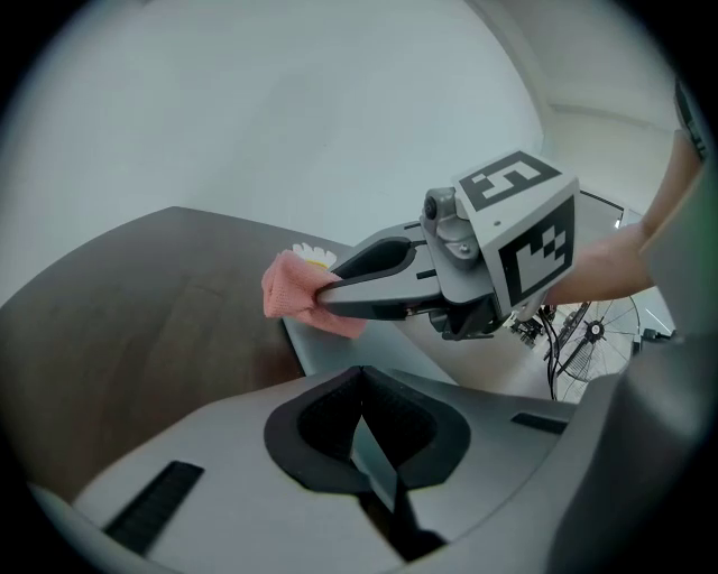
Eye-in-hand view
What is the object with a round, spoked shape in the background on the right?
It is a bicycle wheel.
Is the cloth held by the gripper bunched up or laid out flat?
Bunched up
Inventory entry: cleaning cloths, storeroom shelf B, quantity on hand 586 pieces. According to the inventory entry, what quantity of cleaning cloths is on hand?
586 pieces
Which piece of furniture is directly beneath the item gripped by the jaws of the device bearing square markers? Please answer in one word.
Table
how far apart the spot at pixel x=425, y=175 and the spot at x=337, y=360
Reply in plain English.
The spot at x=337, y=360 lies at a distance from the spot at pixel x=425, y=175 of about 863mm.
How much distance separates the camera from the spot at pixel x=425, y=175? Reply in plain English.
The estimated depth of the spot at pixel x=425, y=175 from the camera is 689mm.
